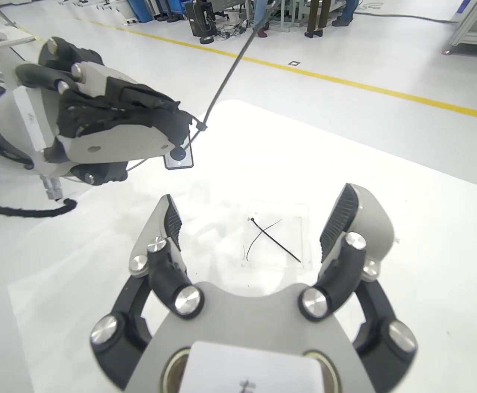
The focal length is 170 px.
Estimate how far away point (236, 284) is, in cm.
23.6
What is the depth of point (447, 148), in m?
1.21
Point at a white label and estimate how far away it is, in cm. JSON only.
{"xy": [216, 367], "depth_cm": 4.4}
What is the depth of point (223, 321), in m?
0.06
